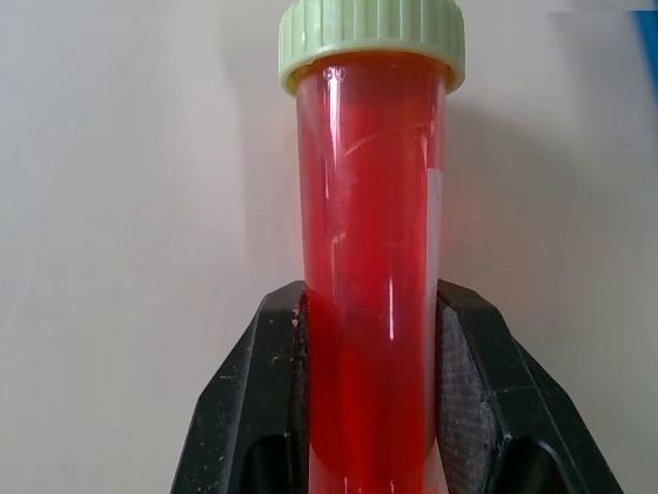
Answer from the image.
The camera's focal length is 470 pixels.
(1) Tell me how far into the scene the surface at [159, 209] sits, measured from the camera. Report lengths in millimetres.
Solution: ~106 mm
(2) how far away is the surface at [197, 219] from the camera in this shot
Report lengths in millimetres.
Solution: ~105 mm
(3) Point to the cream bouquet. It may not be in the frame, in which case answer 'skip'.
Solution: skip
